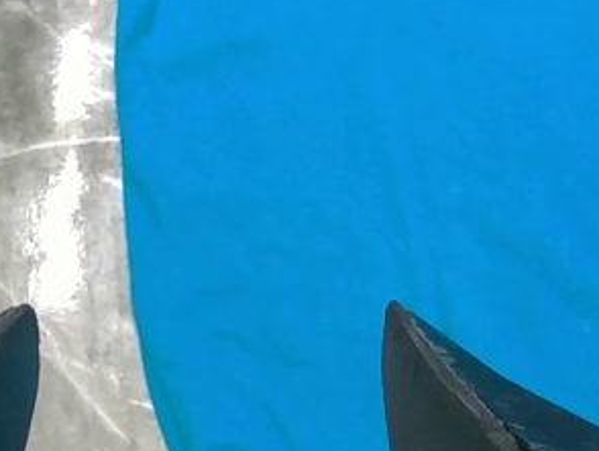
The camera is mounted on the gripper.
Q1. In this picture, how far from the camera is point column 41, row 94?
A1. Around 34.1 centimeters.

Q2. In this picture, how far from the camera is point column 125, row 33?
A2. Around 34.9 centimeters.

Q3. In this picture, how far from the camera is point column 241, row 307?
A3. Around 32.1 centimeters.

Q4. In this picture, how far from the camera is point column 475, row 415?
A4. Around 9.5 centimeters.

